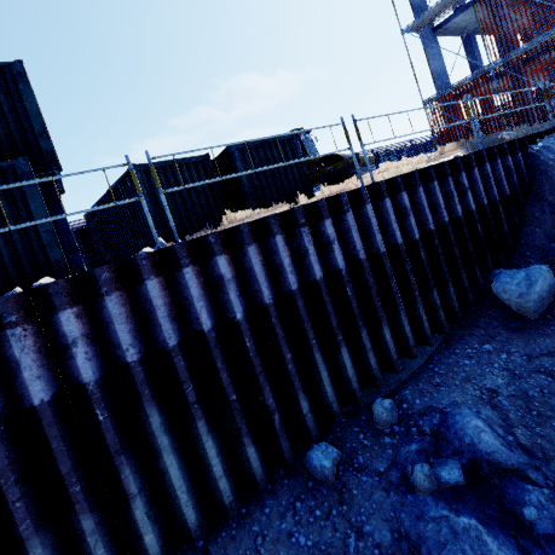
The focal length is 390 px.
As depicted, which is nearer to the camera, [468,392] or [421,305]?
[468,392]

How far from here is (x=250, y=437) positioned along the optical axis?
5643mm

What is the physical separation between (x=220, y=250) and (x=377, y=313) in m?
3.10

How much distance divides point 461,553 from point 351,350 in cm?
302

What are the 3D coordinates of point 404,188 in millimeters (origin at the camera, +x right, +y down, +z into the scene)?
(2496, -1774, 7352)

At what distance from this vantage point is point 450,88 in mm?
19289

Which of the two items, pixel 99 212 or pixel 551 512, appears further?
pixel 99 212

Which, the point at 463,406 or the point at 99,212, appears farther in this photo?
the point at 99,212

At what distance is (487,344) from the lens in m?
7.01

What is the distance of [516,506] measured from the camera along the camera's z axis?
4771mm

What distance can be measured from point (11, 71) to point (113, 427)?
854 centimetres

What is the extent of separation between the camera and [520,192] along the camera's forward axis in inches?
366

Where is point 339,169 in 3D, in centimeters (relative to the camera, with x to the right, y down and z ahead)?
(259, -453, 1569)

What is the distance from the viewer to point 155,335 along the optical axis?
5154 millimetres

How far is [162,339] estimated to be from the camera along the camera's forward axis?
514 centimetres

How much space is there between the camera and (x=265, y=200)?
39.4ft

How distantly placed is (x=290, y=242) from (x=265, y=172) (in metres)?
6.44

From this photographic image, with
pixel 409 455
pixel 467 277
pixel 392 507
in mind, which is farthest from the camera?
pixel 467 277

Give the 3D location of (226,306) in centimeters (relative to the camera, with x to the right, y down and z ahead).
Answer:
(-71, 39, 560)

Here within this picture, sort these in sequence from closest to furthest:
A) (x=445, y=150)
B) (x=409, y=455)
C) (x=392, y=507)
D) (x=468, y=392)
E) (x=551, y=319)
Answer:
(x=392, y=507)
(x=409, y=455)
(x=468, y=392)
(x=551, y=319)
(x=445, y=150)

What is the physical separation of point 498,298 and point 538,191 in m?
3.35

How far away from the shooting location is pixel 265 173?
12025mm

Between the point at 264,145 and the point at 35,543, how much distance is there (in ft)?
34.6
